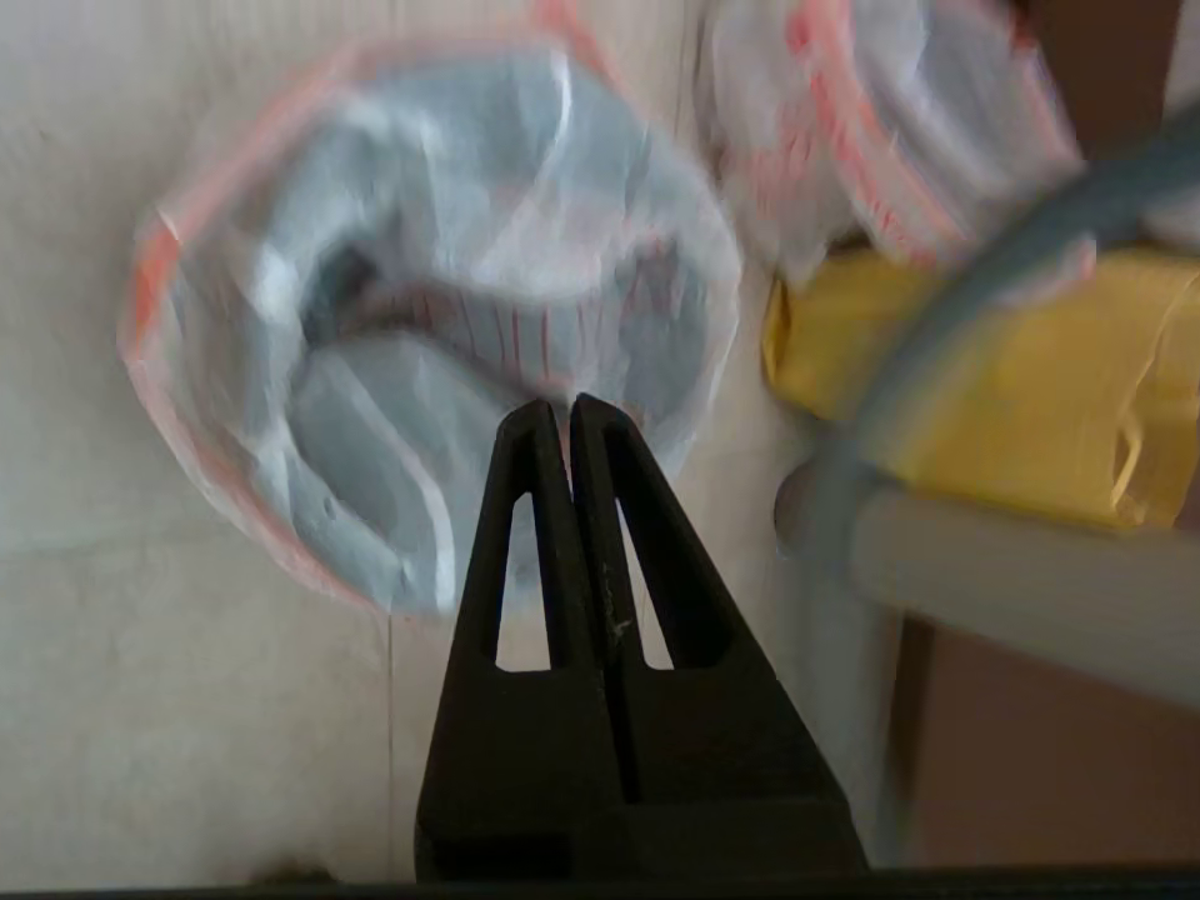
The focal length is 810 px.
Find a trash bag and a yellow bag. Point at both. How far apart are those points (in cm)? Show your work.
Trash bag: at (431, 258), depth ≈ 36.3 cm
Yellow bag: at (1049, 429), depth ≈ 69.8 cm
Offset across the image ≈ 51.2 cm
Depth offset = 69.8 − 36.3 = 33.5 cm
Distance = √(offset across the image² + depth offset²) = √(51.2² + 33.5²) = 61.2 cm
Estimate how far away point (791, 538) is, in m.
0.951
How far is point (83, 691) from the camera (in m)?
0.549
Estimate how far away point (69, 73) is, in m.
0.482
